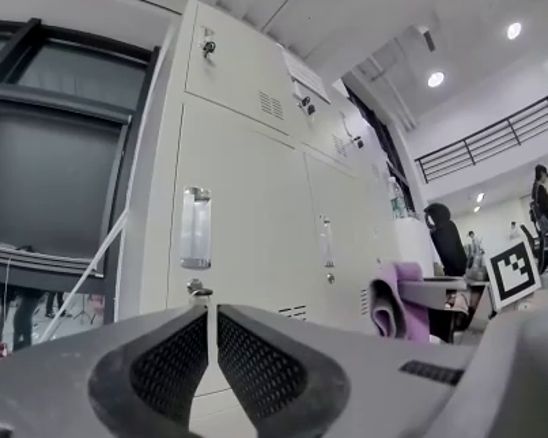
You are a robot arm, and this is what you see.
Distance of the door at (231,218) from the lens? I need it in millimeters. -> approx. 297 mm
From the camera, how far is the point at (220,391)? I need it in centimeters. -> approx. 22.6 cm
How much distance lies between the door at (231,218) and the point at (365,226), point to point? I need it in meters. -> approx. 0.467 m
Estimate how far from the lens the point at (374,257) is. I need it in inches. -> approx. 24.7 in
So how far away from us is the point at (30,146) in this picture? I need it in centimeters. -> approx. 51.0 cm
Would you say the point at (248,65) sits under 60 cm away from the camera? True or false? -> true
